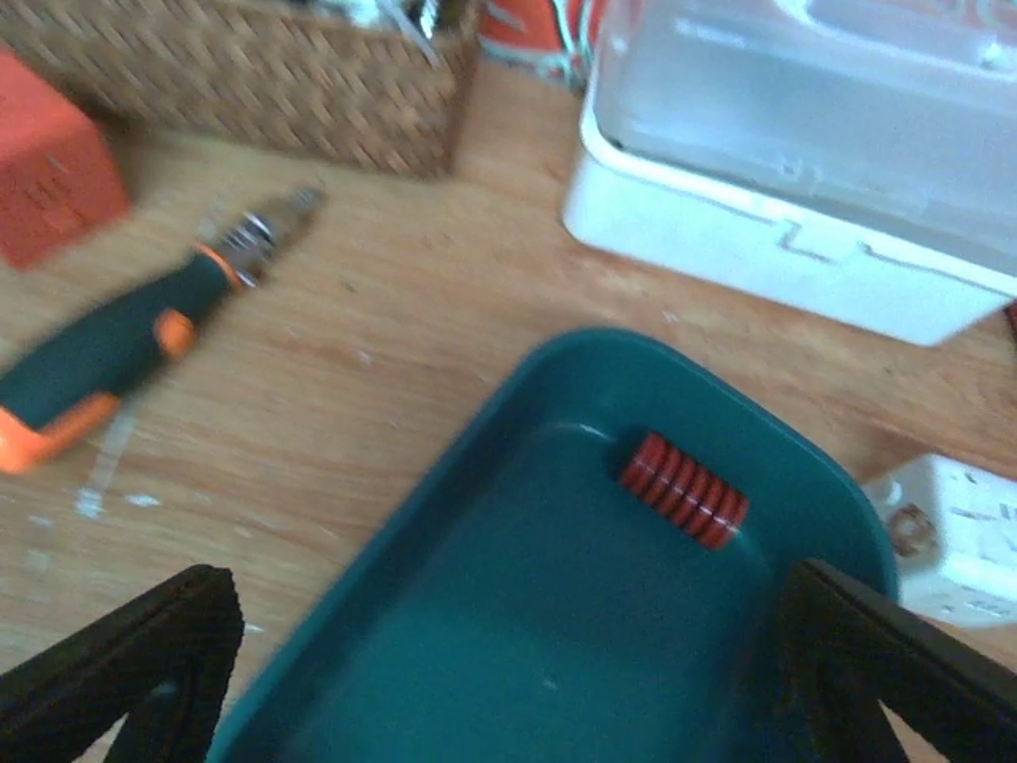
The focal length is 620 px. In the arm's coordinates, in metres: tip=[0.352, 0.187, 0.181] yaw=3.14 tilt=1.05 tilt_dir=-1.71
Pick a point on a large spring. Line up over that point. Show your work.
Large spring: pixel (684, 488)
Where the gripper would land: (417, 691)
Offset right in the image: about 0.108 m
Offset up in the image: about 0.080 m
Image right, in the arm's axes = (cos(yaw), sin(yaw)) = (cos(3.14), sin(3.14)) = (-1.000, 0.002)
Image up, in the arm's axes = (-sin(yaw), cos(yaw)) = (-0.002, -1.000)
Move = offset right * image right + offset up * image up = 0.108 * (-1.000, 0.002) + 0.080 * (-0.002, -1.000) = (-0.108, -0.080) m
New position = tip + move = (0.352, 0.187) + (-0.108, -0.080) = (0.244, 0.107) m
Distance to move = sqrt((-0.108)^2 + (-0.080)^2) = 0.134 m
Lined up before moving (within 0.02 m)? 0.134 >= 0.02, so no
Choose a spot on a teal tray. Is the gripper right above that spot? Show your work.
Teal tray: pixel (477, 636)
Where the gripper would land: (417, 691)
Offset right in the image: about 0.023 m
Offset up in the image: about 0.020 m
Image right, in the arm's axes = (cos(yaw), sin(yaw)) = (cos(3.14), sin(3.14)) = (-1.000, 0.002)
Image up, in the arm's axes = (-sin(yaw), cos(yaw)) = (-0.002, -1.000)
Move = offset right * image right + offset up * image up = 0.023 * (-1.000, 0.002) + 0.020 * (-0.002, -1.000) = (-0.023, -0.020) m
New position = tip + move = (0.352, 0.187) + (-0.023, -0.020) = (0.329, 0.167) m
Distance to move = sqrt((-0.023)^2 + (-0.020)^2) = 0.030 m
Lined up (within 0.02 m)? 0.030 >= 0.02, so no
